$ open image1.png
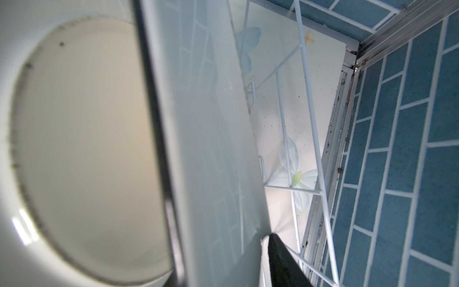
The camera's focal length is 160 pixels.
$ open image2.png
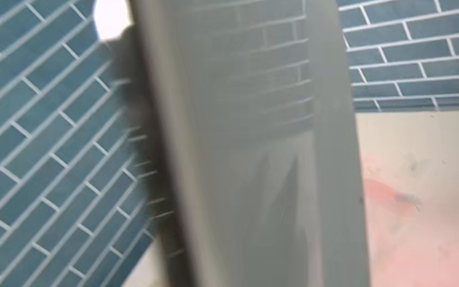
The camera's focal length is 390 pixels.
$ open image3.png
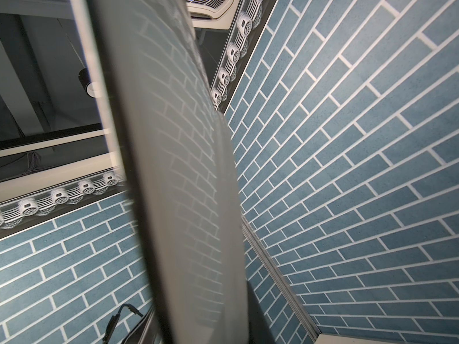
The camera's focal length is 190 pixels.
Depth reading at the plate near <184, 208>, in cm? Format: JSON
{"answer_cm": 6.6}
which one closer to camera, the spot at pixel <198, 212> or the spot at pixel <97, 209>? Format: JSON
{"answer": "spot at pixel <198, 212>"}
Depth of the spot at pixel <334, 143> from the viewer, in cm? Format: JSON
{"answer_cm": 50.3}
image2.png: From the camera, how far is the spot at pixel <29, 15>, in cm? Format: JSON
{"answer_cm": 81.7}
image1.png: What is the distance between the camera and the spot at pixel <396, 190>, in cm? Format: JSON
{"answer_cm": 22.1}
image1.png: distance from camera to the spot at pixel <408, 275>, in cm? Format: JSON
{"answer_cm": 17.9}
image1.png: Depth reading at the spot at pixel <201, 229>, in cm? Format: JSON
{"answer_cm": 4.7}
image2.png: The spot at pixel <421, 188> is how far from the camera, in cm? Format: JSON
{"answer_cm": 56.8}
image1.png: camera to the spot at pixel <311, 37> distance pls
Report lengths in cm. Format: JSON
{"answer_cm": 30.5}
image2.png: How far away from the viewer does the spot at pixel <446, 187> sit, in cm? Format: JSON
{"answer_cm": 54.1}
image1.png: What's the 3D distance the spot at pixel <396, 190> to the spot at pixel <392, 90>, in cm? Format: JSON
{"answer_cm": 16.4}
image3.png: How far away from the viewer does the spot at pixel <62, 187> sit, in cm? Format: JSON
{"answer_cm": 65.7}
